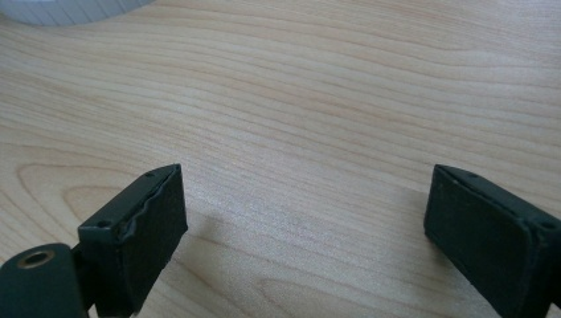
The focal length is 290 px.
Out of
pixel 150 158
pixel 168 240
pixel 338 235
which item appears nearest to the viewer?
pixel 168 240

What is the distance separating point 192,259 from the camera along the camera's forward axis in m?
0.10

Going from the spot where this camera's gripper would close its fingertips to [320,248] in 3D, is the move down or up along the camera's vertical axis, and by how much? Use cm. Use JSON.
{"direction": "down", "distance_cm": 2.4}

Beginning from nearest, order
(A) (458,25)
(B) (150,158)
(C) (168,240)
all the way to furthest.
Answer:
(C) (168,240) → (B) (150,158) → (A) (458,25)

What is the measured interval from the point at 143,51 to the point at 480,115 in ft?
0.54

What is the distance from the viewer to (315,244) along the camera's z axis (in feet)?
0.33

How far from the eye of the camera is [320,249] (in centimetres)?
9.8

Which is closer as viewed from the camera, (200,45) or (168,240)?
(168,240)

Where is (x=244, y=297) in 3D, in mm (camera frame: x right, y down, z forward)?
(-12, 45, 93)

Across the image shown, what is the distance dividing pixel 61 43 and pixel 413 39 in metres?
0.19

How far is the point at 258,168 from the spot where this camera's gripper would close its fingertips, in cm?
1.8

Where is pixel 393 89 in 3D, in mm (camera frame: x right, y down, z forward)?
(50, -31, 127)

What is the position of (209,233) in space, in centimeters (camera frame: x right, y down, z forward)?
(-2.5, 2.7, 10.4)

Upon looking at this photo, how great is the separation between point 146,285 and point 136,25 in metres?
0.15

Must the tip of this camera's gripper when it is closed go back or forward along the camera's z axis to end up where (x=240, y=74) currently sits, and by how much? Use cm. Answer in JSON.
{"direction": "forward", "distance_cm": 2.7}

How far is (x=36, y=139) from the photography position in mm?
131

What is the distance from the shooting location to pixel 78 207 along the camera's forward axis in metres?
0.11

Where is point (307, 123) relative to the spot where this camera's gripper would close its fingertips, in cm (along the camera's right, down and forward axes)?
(0.3, -2.1, 1.0)

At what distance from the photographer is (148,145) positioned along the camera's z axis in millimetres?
124

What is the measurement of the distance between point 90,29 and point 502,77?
0.21m

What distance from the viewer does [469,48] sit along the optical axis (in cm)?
13.4

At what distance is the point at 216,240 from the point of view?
0.10m

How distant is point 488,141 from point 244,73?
0.11 meters

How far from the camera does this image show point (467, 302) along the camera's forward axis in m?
0.09

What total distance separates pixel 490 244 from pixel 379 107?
0.238 ft

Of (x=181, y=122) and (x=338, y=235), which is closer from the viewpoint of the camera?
(x=338, y=235)
